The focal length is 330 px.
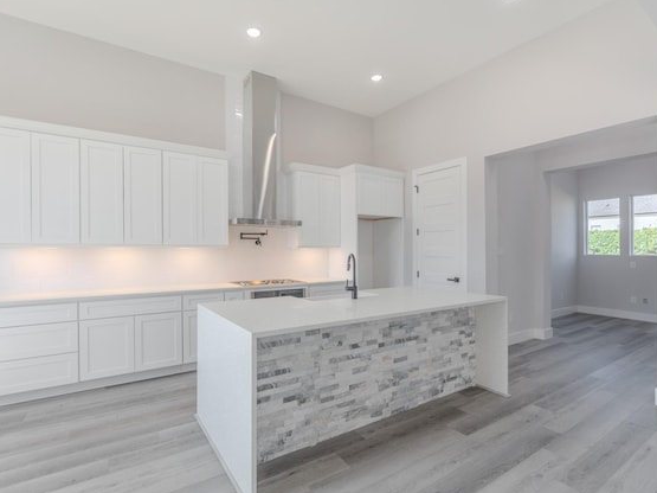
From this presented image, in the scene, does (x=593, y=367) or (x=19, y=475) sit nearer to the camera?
(x=19, y=475)

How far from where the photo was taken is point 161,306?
10.7 feet

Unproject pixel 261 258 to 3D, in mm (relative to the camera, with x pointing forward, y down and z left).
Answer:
(4462, 169, 928)

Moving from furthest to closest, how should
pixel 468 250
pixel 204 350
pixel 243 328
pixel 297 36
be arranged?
pixel 468 250
pixel 297 36
pixel 204 350
pixel 243 328

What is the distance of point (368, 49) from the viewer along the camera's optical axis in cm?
368

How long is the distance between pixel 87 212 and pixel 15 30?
1.93 m

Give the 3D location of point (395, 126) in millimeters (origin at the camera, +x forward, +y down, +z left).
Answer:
(5198, -1858, -1028)

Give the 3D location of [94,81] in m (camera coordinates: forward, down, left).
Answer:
(3.45, -1.77, 2.52)

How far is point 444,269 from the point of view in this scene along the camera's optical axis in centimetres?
444

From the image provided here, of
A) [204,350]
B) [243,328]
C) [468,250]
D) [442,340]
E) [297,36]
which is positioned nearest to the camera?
[243,328]

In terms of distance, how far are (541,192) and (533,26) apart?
2.37m

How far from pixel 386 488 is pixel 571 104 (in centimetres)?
362

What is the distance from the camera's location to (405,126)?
5.03 metres

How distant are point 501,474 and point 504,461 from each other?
0.48 feet

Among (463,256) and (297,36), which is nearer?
(297,36)

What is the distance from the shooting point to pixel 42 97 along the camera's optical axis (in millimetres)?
3201

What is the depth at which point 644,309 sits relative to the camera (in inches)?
235

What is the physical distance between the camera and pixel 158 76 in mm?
3791

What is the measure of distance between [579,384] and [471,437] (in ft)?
5.48

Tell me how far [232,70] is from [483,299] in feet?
12.5

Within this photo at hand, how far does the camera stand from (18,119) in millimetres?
2811

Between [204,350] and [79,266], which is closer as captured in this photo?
[204,350]

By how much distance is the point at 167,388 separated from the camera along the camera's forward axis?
10.1 ft
